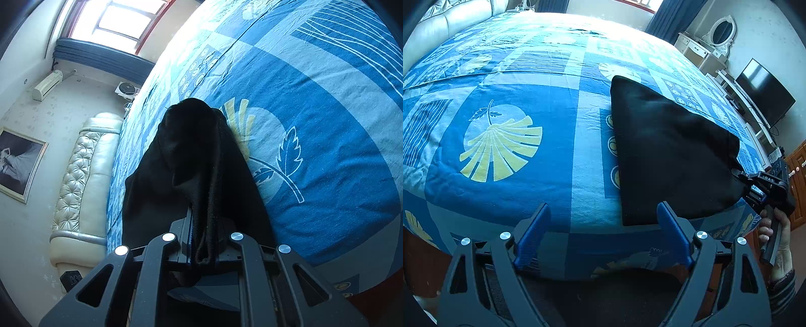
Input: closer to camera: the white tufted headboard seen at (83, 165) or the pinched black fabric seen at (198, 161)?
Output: the pinched black fabric
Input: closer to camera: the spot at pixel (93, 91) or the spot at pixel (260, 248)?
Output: the spot at pixel (260, 248)
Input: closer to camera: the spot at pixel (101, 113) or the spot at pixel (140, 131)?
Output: the spot at pixel (140, 131)
